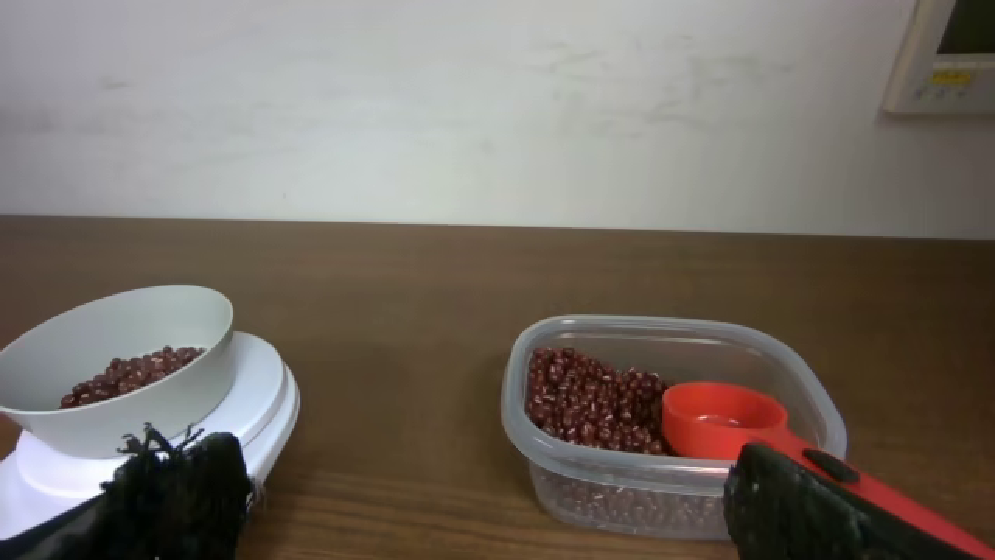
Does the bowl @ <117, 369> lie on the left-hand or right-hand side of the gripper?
left
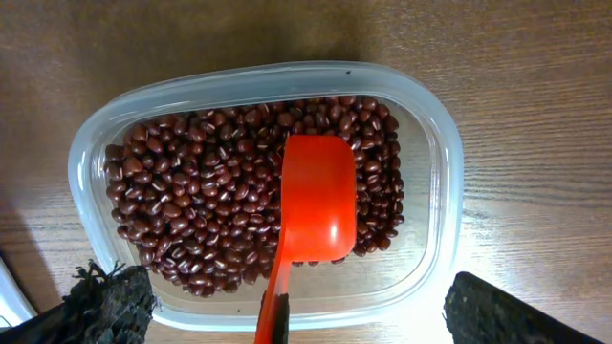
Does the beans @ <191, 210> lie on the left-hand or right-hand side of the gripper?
left
